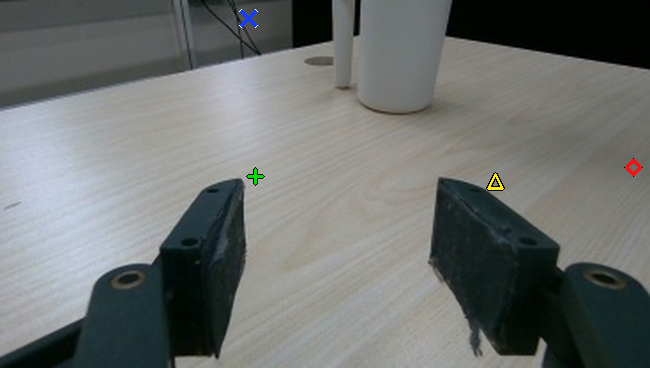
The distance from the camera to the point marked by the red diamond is 0.270 meters.
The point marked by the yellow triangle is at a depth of 0.251 meters.
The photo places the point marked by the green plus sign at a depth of 0.253 meters.
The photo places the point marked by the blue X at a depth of 1.649 meters.
